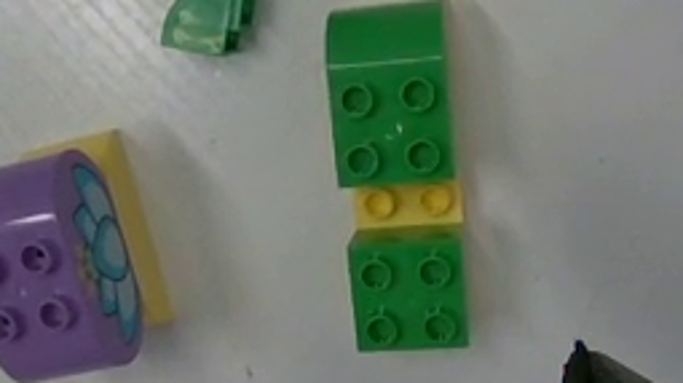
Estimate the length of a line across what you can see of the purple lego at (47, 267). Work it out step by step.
True size ≈ 5.9 cm
Endpoints: (17, 164), (79, 372)
Size in pixels = √((79 − 17)² + (372 − 164)²) = 217 px
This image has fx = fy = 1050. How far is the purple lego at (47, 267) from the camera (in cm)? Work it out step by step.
Distance from the camera = focal length × true size ÷ size in pixels = 1050 × 5.9 ÷ 217 = 28.5 cm
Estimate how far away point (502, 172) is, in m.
0.307
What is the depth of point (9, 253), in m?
0.281
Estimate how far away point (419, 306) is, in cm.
29.3
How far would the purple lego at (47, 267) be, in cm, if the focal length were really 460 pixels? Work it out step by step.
Distance from the camera = focal length × true size ÷ size in pixels = 460 × 5.9 ÷ 217 = 12.5 cm
